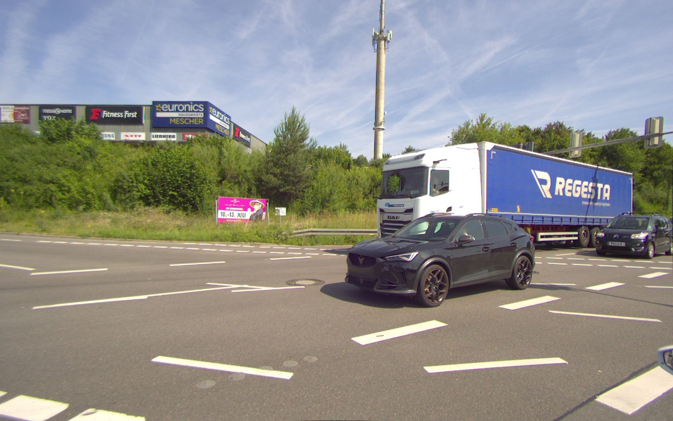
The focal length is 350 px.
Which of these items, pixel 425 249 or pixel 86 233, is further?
pixel 86 233

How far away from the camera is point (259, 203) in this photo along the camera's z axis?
76.1 feet

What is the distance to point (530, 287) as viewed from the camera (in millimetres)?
6942

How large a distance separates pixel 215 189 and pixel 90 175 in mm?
7489

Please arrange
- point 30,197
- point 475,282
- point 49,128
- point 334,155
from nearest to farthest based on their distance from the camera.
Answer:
point 475,282 < point 30,197 < point 49,128 < point 334,155

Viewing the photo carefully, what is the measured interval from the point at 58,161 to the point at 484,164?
2553 centimetres

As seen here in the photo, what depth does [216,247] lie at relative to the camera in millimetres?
13557

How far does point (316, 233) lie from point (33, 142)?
2259cm

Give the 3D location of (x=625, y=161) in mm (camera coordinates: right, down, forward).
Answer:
(47116, -8134, 56818)

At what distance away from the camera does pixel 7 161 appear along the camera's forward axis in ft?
65.9

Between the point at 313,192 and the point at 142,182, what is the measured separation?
12463 mm

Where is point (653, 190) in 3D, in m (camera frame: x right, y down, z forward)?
(52.04, -3.62, 57.15)

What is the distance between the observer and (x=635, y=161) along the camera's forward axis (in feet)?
192

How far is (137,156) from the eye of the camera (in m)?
22.8

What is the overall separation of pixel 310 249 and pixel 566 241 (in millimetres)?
14494

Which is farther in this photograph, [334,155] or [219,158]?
[334,155]

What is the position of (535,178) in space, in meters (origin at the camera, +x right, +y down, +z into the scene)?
(8.28, -1.40, 14.53)

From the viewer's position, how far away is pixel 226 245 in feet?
47.4

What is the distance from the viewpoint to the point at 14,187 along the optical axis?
19.7 metres

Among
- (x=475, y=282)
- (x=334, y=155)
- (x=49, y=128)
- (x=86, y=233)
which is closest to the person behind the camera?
(x=475, y=282)

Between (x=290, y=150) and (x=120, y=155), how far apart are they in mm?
12824

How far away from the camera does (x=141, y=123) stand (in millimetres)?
42154

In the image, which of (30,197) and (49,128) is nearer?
(30,197)
